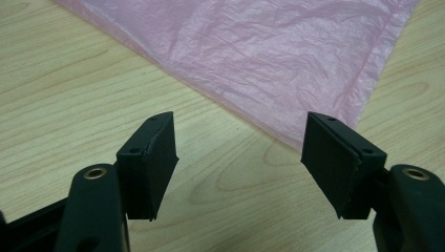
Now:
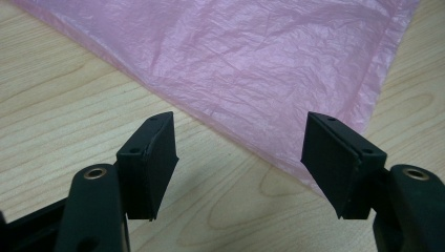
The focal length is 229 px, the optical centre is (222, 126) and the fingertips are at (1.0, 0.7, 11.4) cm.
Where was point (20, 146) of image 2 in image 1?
[51, 116]
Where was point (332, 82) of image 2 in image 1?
[333, 68]
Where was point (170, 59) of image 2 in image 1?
[186, 46]
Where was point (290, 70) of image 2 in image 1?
[295, 58]
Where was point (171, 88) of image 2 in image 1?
[186, 71]
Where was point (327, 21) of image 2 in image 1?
[331, 15]
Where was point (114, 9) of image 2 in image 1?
[136, 1]
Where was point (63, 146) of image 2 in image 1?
[89, 118]
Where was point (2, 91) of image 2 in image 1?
[36, 70]
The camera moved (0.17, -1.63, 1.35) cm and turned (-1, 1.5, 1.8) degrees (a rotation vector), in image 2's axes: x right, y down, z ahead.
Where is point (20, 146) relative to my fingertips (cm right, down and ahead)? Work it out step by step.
Match in image 1: (51, 116)
Lens distortion: small
Without the rotation = (51, 116) rotated by (1, -1.5, -1.8) degrees = (41, 117)
Parallax in y = 117 - 146 = -29 px
Pixels from centre = 117 - 126 = -9 px
Depth = (focal length · move down - pixels from centre · move ahead) / parallax = (229 · (-1.63) - (-9) · 1.35) / (-29) = (-373.27 - (-12.15)) / (-29) = -361.12 / (-29) = 12.5 cm
Right of the camera ≈ -11.2 cm
Down from the camera ≈ 1.1 cm
From the fingertips = (right, down, depth) - fingertips = (-11.2, 1.1, 12.5) - (1.0, 0.7, 11.4) = (-12.2, 0.4, 1.1) cm
Would closing now pinch that exact spot? no
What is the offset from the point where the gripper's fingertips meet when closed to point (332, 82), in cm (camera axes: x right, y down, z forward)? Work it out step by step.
Match in image 1: (333, 68)
Lens distortion: small
Without the rotation = (333, 68) rotated by (1, -1.5, -1.8) degrees = (324, 61)
Parallax in y = 61 - 82 = -21 px
Pixels from centre = 61 - 126 = -65 px
Depth = (focal length · move down - pixels from centre · move ahead) / parallax = (229 · (-1.63) - (-65) · 1.35) / (-21) = (-373.27 - (-87.75)) / (-21) = -285.52 / (-21) = 13.6 cm
Right of the camera = (x - centre x) · depth / focal length = (332 - 222) · 13.6 / 229 = 6.5 cm
Down from the camera = (y - centre y) · depth / focal length = (82 - 126) · 13.6 / 229 = -2.6 cm
From the fingertips = (right, down, depth) - fingertips = (6.5, -2.6, 13.6) - (1.0, 0.7, 11.4) = (5.5, -3.3, 2.2) cm
Would closing now pinch that exact spot? no
